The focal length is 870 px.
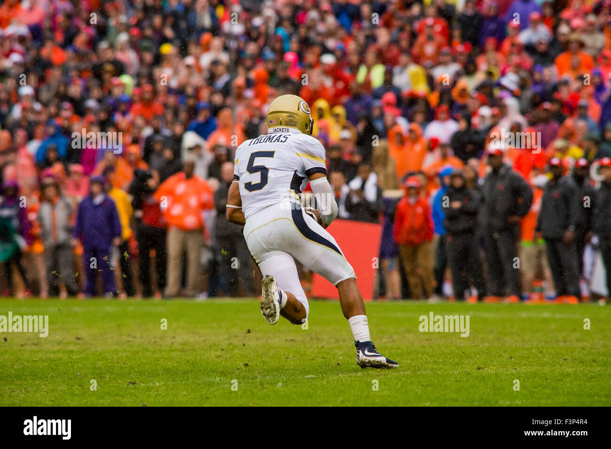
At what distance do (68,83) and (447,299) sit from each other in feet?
35.2

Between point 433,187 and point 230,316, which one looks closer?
point 230,316

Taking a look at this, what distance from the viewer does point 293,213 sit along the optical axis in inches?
268

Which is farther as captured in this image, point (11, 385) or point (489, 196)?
point (489, 196)

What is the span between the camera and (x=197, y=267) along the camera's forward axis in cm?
1590

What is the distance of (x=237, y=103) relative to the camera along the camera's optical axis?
1808 centimetres

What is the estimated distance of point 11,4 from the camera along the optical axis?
23.8 meters

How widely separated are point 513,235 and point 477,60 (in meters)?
5.09

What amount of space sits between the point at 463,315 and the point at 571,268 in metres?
2.77

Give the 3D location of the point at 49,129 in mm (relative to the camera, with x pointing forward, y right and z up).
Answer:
(18844, -5537, 2044)

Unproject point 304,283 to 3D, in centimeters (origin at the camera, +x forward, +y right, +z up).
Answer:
(1584, -1, -108)

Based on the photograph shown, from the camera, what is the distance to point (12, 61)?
21.1m

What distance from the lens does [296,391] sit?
19.7 feet

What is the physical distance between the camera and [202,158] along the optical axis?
16.7 meters

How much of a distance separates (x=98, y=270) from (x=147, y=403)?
10.7m

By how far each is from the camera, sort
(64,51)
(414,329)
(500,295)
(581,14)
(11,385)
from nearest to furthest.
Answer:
(11,385)
(414,329)
(500,295)
(581,14)
(64,51)

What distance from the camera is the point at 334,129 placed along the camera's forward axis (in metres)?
17.4

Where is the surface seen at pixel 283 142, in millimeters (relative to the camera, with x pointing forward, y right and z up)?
(6914, -177, 649)

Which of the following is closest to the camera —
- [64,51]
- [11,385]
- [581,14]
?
[11,385]

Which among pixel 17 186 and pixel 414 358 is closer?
pixel 414 358

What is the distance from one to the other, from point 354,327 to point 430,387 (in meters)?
0.99

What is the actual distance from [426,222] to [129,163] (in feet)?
20.3

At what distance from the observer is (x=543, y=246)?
14625 mm
